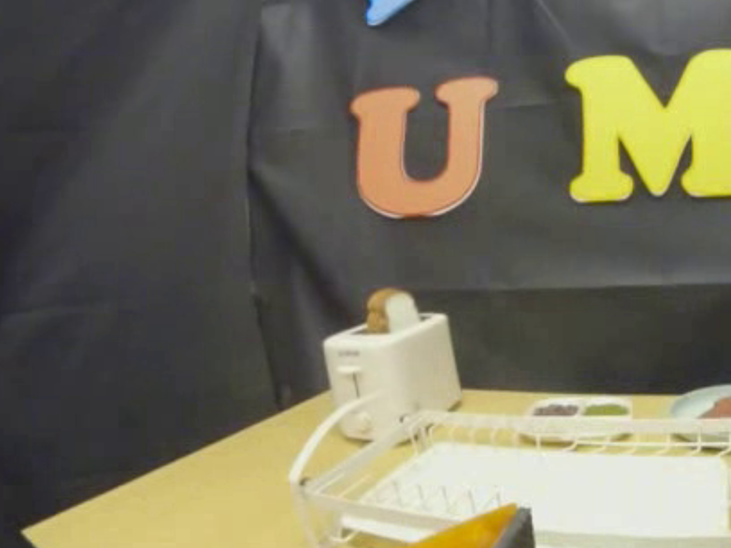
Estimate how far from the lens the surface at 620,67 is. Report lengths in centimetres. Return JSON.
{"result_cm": 93.1}
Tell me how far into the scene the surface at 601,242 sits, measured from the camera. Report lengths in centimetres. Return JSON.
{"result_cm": 96.3}
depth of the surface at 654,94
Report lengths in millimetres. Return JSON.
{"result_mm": 898}
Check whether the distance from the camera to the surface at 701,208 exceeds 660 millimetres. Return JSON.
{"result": true}
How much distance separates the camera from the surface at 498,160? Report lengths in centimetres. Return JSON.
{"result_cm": 106.4}
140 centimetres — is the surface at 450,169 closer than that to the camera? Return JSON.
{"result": true}
